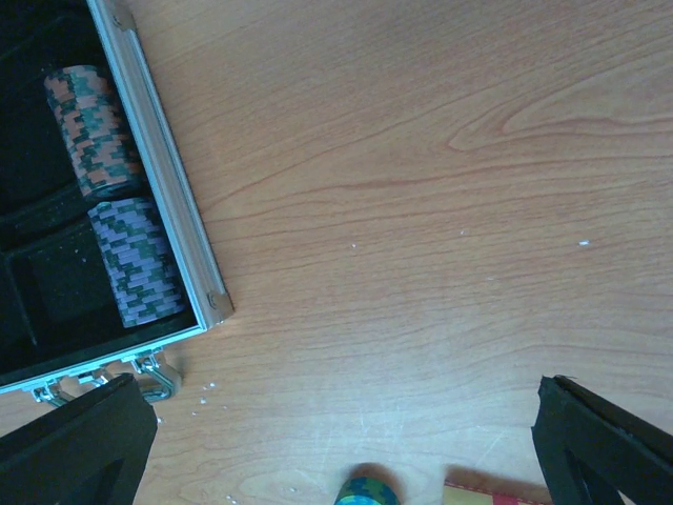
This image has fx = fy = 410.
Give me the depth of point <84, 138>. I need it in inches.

8.9 inches

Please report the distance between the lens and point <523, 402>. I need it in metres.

0.214 metres

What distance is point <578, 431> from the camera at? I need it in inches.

3.0 inches

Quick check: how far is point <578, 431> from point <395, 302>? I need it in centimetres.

15.4 centimetres

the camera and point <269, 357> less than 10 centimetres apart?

nope

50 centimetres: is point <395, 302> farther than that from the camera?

nope

